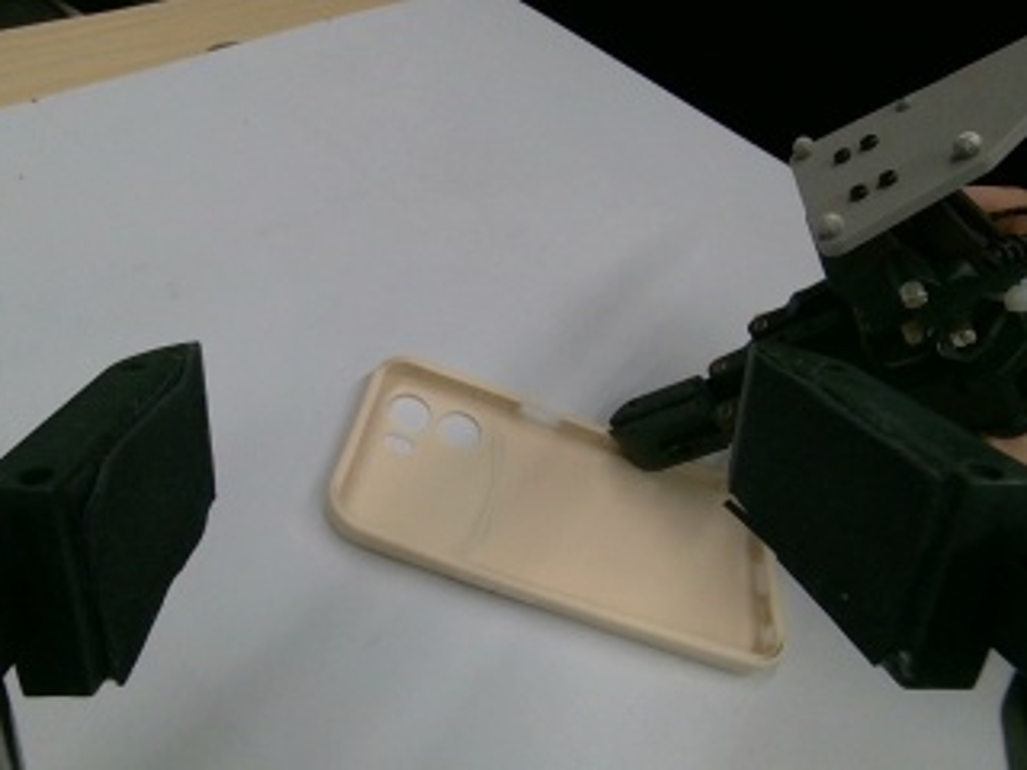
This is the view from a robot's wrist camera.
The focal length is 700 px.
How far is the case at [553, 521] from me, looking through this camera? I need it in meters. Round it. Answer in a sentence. Seen from the camera, the case at [553, 521] lies at a depth of 0.26 m.
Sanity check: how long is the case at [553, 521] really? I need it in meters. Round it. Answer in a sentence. Measured along its longest side, the case at [553, 521] is about 0.17 m.
